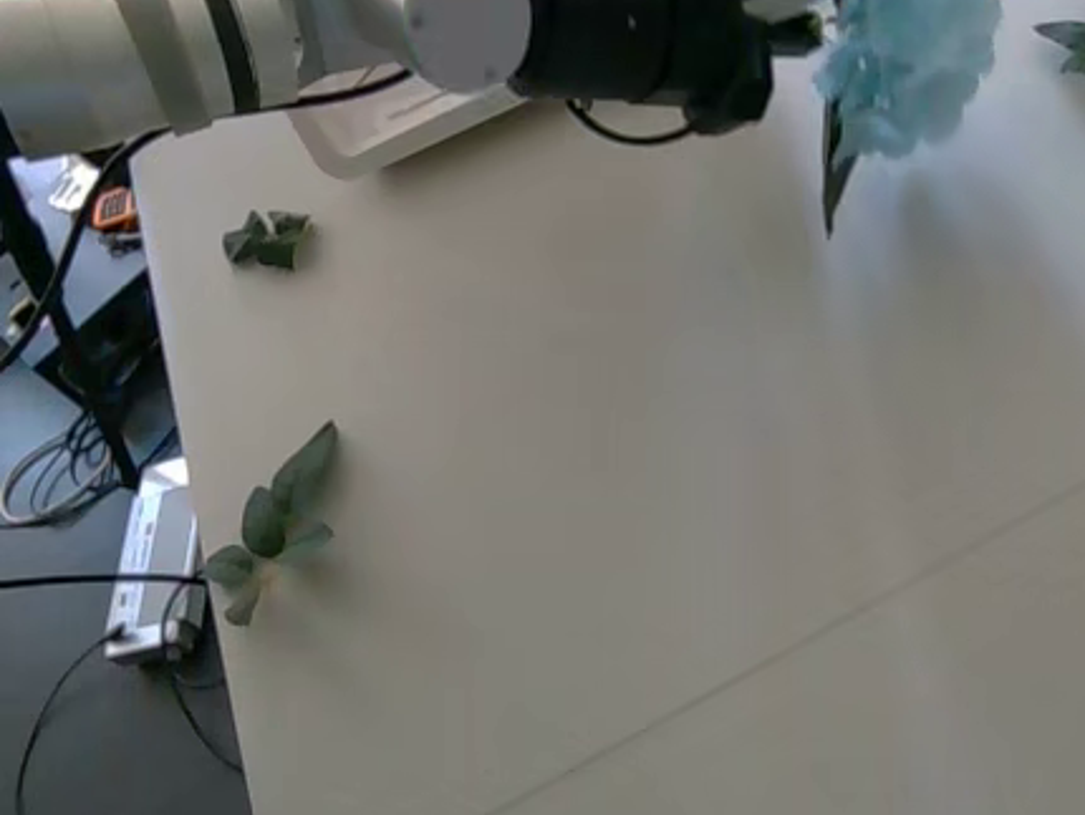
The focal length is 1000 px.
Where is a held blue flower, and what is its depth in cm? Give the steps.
Location: (912, 3)
Endpoints: (840, 1), (1000, 20)
Apparent size = √((1000 - 840)² + (20 - 1)²) = 161 px
Real size ≈ 8.9 cm
Distance = focal length × real size / apparent size = 1000 × 8.9 / 161 = 55.3 cm
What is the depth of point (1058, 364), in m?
0.522
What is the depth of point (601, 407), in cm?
59.8
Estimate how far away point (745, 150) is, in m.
0.680
